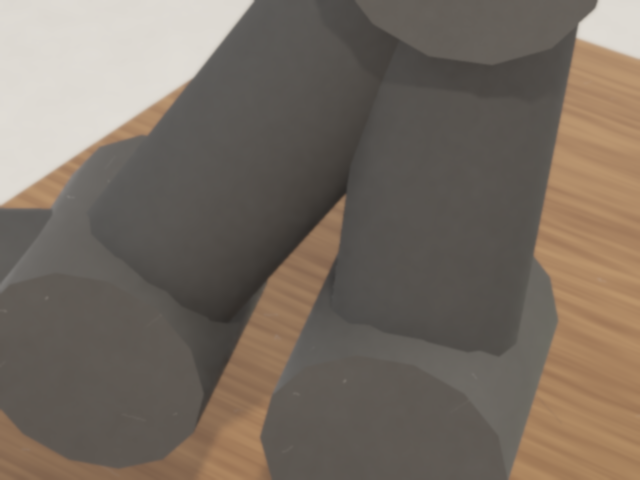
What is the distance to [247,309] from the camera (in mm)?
1033

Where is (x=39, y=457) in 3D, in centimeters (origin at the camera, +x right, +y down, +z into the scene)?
(-14.2, 11.0, 119.2)

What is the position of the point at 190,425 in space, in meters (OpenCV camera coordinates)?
(-0.055, 0.078, 0.990)

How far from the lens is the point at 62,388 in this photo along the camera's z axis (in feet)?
3.272

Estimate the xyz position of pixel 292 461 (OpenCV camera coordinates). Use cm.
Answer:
(-1.1, 9.0, 95.3)

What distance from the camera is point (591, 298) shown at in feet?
4.272

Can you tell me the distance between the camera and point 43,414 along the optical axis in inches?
39.71

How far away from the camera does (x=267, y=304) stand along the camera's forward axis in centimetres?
129.9

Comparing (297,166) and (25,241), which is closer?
(297,166)

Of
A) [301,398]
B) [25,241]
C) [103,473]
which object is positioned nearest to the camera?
[301,398]

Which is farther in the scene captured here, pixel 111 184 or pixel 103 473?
pixel 103 473

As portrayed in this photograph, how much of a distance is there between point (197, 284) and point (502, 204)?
14.4cm

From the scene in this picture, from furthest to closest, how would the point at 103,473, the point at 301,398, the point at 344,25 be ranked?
the point at 103,473, the point at 301,398, the point at 344,25

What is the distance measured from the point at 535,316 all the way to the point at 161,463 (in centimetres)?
28.0

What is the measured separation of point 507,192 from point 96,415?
0.728 feet

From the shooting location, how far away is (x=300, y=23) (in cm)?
87.2

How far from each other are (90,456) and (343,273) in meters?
0.157

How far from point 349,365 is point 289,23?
13.8 centimetres

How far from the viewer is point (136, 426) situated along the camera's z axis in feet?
3.275

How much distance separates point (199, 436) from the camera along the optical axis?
47.43 inches

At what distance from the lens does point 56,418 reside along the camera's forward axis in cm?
100.8

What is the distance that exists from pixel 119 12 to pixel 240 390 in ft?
6.689
